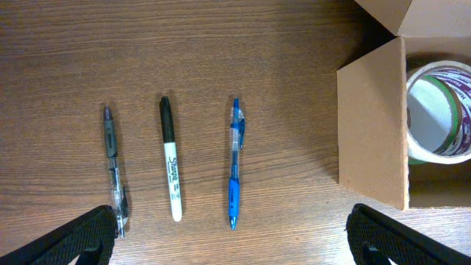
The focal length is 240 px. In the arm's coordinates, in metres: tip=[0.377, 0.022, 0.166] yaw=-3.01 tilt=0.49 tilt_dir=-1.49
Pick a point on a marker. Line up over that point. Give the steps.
Marker: pixel (165, 111)
Going straight down, the gripper lands at: (230, 169)
Gap right in the image ≈ -0.070 m
Gap up in the image ≈ 0.063 m
Image right, in the arm's axes = (cos(yaw), sin(yaw)) = (cos(-3.01), sin(-3.01)) = (-0.991, -0.131)
Image up, in the arm's axes = (-sin(yaw), cos(yaw)) = (0.131, -0.991)
Move = gap right × image right + gap up × image up = -0.070 × (-0.991, -0.131) + 0.063 × (0.131, -0.991) = (0.078, -0.053) m
New position = tip + move = (0.377, 0.022) + (0.078, -0.053) = (0.455, -0.031) m
Length of the move = √(0.078² + (-0.053)²) = 0.094 m
Lined up to begin with (within 0.02 m)? 0.094 ≥ 0.02, so no
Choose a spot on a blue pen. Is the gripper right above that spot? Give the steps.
Blue pen: pixel (238, 121)
Going straight down, the gripper lands at: (230, 169)
Gap right in the image ≈ 0.008 m
Gap up in the image ≈ 0.053 m
Image right, in the arm's axes = (cos(yaw), sin(yaw)) = (cos(-3.01), sin(-3.01)) = (-0.991, -0.131)
Image up, in the arm's axes = (-sin(yaw), cos(yaw)) = (0.131, -0.991)
Move = gap right × image right + gap up × image up = 0.008 × (-0.991, -0.131) + 0.053 × (0.131, -0.991) = (-0.001, -0.054) m
New position = tip + move = (0.377, 0.022) + (-0.001, -0.054) = (0.376, -0.032) m
Length of the move = √((-0.001)² + (-0.054)²) = 0.054 m
Lined up (within 0.02 m)? 0.054 ≥ 0.02, so no
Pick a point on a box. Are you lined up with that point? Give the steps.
Box: pixel (429, 23)
Going straight down, the gripper lands at: (230, 169)
Gap right in the image ≈ 0.149 m
Gap up in the image ≈ 0.121 m
Image right, in the arm's axes = (cos(yaw), sin(yaw)) = (cos(-3.01), sin(-3.01)) = (-0.991, -0.131)
Image up, in the arm's axes = (-sin(yaw), cos(yaw)) = (0.131, -0.991)
Move = gap right × image right + gap up × image up = 0.149 × (-0.991, -0.131) + 0.121 × (0.131, -0.991) = (-0.132, -0.139) m
New position = tip + move = (0.377, 0.022) + (-0.132, -0.139) = (0.245, -0.117) m
Length of the move = √((-0.132)² + (-0.139)²) = 0.192 m
Lined up (within 0.02 m)? 0.192 ≥ 0.02, so no
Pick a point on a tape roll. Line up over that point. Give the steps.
Tape roll: pixel (438, 82)
Going straight down, the gripper lands at: (230, 169)
Gap right in the image ≈ 0.201 m
Gap up in the image ≈ 0.090 m
Image right, in the arm's axes = (cos(yaw), sin(yaw)) = (cos(-3.01), sin(-3.01)) = (-0.991, -0.131)
Image up, in the arm's axes = (-sin(yaw), cos(yaw)) = (0.131, -0.991)
Move = gap right × image right + gap up × image up = 0.201 × (-0.991, -0.131) + 0.090 × (0.131, -0.991) = (-0.187, -0.116) m
New position = tip + move = (0.377, 0.022) + (-0.187, -0.116) = (0.190, -0.094) m
Length of the move = √((-0.187)² + (-0.116)²) = 0.220 m
Lined up to begin with (within 0.02 m)? 0.220 ≥ 0.02, so no
